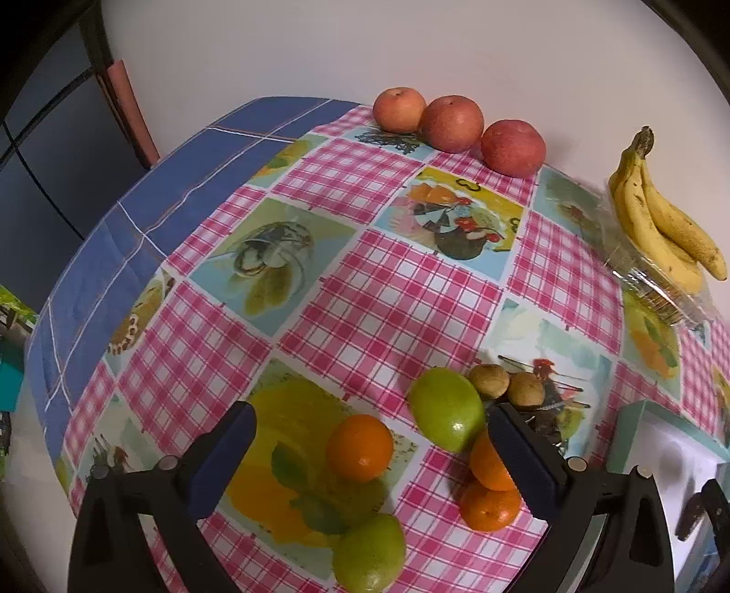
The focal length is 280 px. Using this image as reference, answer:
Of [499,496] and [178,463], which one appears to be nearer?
[178,463]

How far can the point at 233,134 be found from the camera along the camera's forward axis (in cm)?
35.4

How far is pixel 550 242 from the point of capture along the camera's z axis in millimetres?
223

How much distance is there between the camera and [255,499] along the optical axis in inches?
5.75

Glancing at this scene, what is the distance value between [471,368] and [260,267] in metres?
0.185

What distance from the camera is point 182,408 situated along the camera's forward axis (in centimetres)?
17.1

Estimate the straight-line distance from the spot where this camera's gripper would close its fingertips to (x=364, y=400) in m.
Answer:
0.047

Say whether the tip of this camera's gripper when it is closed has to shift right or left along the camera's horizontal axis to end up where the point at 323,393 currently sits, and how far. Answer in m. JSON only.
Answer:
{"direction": "left", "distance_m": 0.030}

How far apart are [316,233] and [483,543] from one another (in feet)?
0.900

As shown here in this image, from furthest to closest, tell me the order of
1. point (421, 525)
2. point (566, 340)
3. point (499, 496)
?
point (566, 340) → point (421, 525) → point (499, 496)

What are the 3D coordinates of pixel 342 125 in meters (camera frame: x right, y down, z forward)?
(-0.039, -0.279, 0.328)

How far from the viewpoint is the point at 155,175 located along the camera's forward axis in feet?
1.070

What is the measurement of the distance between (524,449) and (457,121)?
0.324 metres

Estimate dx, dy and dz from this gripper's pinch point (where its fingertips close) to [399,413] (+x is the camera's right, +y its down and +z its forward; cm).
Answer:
(1.9, 2.4, 4.0)

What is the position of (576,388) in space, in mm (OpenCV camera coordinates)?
(157, 52, 166)

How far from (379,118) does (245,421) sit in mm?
368

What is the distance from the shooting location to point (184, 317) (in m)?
0.204

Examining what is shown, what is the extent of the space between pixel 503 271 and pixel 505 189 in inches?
4.97

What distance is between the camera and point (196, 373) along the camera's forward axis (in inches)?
7.23

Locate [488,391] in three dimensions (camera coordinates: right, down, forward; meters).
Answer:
(0.073, 0.043, 0.158)

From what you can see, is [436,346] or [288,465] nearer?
[288,465]

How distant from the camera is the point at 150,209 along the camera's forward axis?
0.281m

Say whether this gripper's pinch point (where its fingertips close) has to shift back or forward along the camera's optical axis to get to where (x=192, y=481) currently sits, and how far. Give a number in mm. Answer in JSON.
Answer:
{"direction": "back", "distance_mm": 75}

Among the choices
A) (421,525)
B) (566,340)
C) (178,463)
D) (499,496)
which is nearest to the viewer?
(178,463)

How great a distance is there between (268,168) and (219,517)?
0.354 m

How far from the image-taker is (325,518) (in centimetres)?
14.2

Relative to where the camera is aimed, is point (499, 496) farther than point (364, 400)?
No
